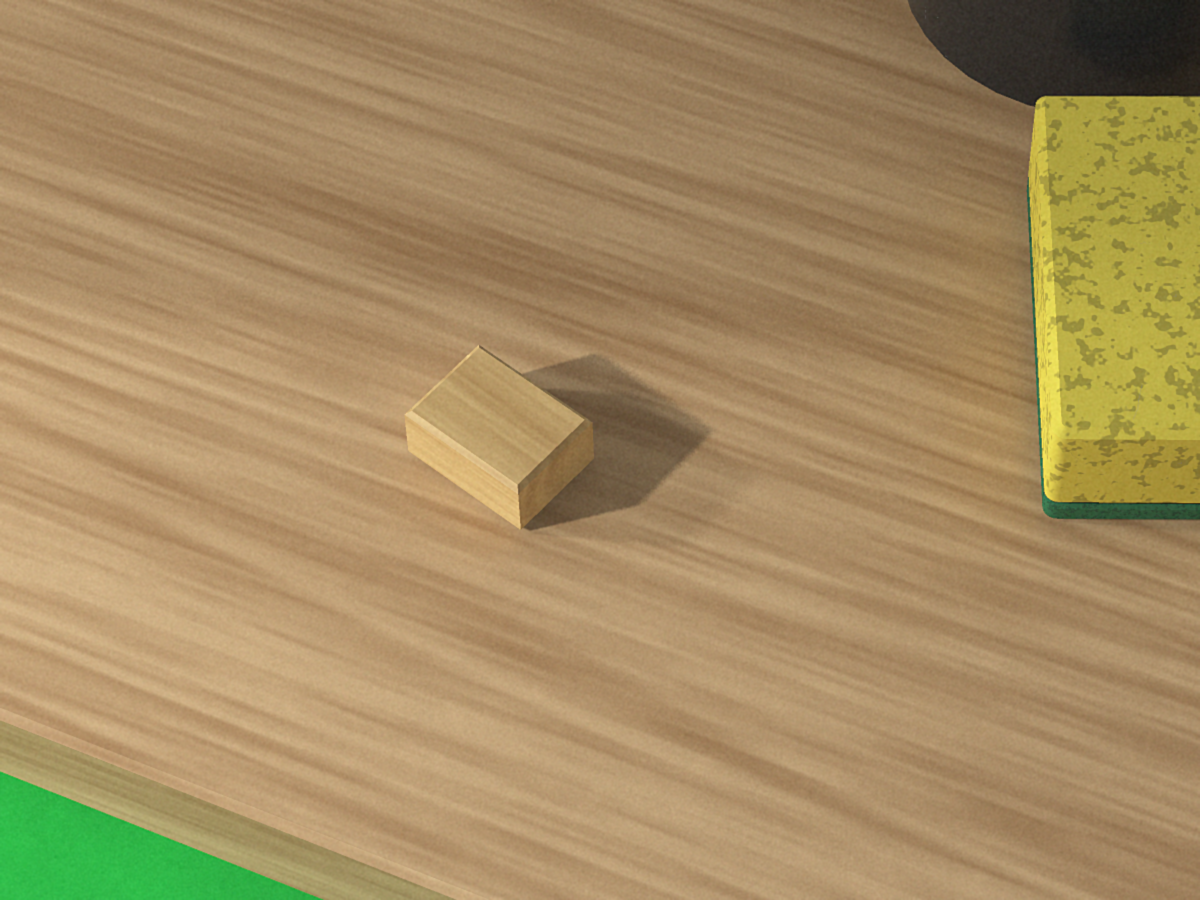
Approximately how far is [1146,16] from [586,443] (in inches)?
6.91

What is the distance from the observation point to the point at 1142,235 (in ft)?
3.060

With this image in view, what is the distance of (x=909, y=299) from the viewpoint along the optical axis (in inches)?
38.10

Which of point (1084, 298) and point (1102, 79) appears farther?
point (1102, 79)

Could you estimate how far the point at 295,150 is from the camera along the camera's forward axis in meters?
0.999

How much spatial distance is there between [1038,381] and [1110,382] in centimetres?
4.0

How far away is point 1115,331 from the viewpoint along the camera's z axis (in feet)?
3.008

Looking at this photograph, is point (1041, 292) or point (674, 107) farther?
point (674, 107)

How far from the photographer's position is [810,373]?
3.136 ft

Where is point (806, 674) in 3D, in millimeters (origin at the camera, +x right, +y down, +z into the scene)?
(47, 51, 907)

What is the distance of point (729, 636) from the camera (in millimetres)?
913

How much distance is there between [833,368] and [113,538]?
0.177 metres

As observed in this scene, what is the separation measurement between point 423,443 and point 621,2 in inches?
6.01

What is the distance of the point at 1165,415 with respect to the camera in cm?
90.3

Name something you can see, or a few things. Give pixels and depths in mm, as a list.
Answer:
- block [499,436]: 926 mm

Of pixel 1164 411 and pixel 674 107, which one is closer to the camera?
pixel 1164 411

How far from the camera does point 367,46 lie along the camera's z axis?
3.340 feet

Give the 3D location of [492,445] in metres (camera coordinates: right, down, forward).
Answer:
(-0.025, -0.001, 0.924)
